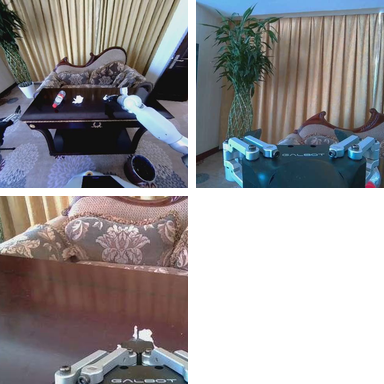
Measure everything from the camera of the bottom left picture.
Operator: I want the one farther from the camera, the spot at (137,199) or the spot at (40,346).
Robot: spot at (137,199)
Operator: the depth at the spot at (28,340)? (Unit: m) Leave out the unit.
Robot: 0.30
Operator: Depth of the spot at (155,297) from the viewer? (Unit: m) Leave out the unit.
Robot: 0.35
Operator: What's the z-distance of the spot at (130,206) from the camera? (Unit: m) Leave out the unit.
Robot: 1.51
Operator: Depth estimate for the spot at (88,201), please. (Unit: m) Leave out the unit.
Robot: 1.59
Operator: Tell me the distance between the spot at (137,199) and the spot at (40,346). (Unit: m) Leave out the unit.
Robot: 1.45
